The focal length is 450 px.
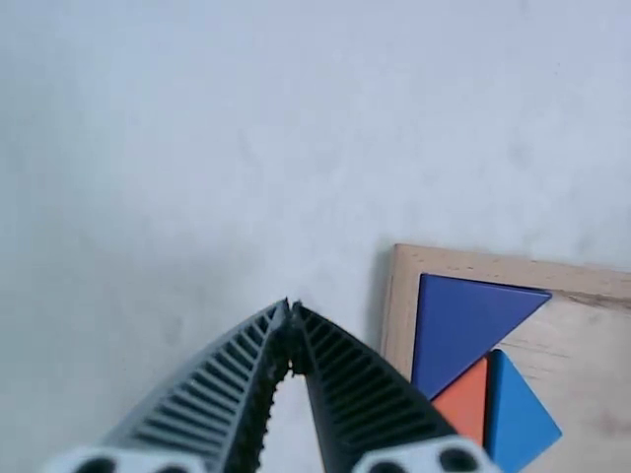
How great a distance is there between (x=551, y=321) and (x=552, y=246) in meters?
0.03

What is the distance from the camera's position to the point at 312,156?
0.508 ft

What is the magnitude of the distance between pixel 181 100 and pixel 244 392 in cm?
10.3

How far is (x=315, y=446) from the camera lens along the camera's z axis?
5.66 inches

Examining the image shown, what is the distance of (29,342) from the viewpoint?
14.3cm

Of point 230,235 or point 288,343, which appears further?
point 230,235

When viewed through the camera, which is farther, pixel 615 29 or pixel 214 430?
pixel 615 29

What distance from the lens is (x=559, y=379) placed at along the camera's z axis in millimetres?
149

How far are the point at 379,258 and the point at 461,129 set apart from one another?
0.06 metres

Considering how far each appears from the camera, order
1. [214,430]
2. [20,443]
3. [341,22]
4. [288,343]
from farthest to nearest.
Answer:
1. [341,22]
2. [20,443]
3. [288,343]
4. [214,430]

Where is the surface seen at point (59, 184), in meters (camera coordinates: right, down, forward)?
(-0.081, -0.015, 0.149)

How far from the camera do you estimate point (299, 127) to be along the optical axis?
156 millimetres

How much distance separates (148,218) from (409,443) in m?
0.11

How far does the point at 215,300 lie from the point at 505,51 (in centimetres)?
13.6

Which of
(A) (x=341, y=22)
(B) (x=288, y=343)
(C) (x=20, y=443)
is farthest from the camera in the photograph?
(A) (x=341, y=22)

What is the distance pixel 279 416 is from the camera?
5.67 inches

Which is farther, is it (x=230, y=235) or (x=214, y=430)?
(x=230, y=235)

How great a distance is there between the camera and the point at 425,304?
142 mm

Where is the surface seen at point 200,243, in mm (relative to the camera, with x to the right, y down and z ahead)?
(-35, 4, 149)

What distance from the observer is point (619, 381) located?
5.91 inches

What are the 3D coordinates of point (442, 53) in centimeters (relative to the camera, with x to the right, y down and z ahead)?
(4.9, -6.4, 16.2)

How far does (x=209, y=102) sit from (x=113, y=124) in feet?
0.11

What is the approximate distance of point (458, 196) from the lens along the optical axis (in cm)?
15.6
